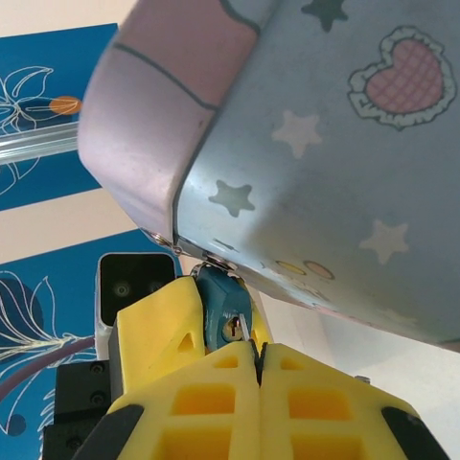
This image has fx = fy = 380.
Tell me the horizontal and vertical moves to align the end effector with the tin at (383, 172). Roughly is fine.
Shift it 2 cm right and 5 cm up.
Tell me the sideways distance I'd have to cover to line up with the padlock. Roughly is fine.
It's 1 cm left.
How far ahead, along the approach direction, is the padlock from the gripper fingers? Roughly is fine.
2 cm forward.
